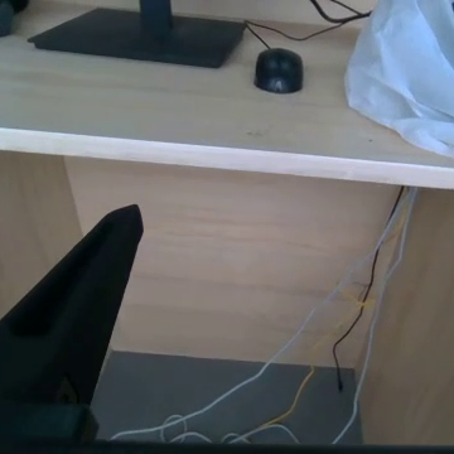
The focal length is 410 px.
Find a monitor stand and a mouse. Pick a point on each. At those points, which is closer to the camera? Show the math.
Monitor stand: pixel (153, 35), depth: about 49.6 cm
Mouse: pixel (279, 67), depth: about 39.8 cm
Compare the depths: 39.8 < 49.6
Answer: mouse
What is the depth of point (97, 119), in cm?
32.5
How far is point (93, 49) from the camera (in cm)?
45.2
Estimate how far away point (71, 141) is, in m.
0.304
